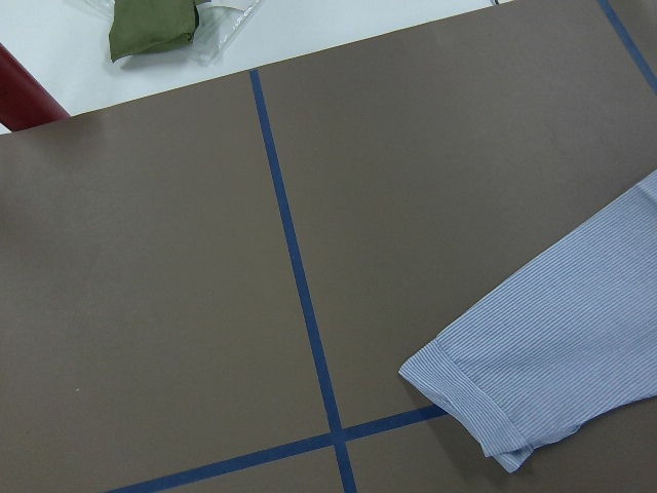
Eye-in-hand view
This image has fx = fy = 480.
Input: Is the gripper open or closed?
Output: Can't tell; no gripper fingers are clearly visible.
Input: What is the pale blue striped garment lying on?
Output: It is lying on a brown surface marked with dark blue lines.
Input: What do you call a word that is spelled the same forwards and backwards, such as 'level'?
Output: A word that reads the same in both directions is called a palindrome.
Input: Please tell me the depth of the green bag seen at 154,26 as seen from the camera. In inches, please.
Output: 26
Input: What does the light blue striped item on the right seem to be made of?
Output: It seems to be made of woven fabric, like a shirt sleeve.
